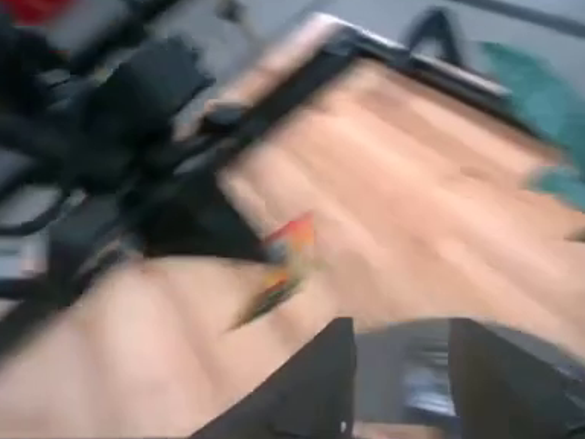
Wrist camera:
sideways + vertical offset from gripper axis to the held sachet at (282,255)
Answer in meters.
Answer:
The gripper should go 0.059 meters to the left and 0.054 meters down.
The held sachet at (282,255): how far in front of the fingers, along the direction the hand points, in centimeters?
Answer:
The held sachet at (282,255): 19.6 centimeters.
